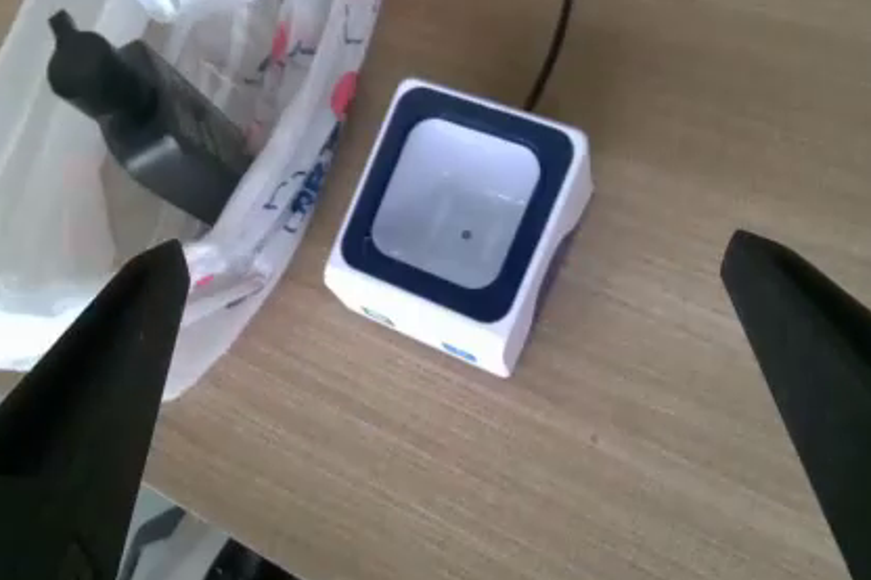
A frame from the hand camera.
Relative to the camera, the bottle sits at a depth of 311 mm.
The maximum extent of the bottle is roughly 106 mm.
The scanner is at a depth of 314 mm.
Taking depth into account, the bottle and the scanner are 150 mm apart.
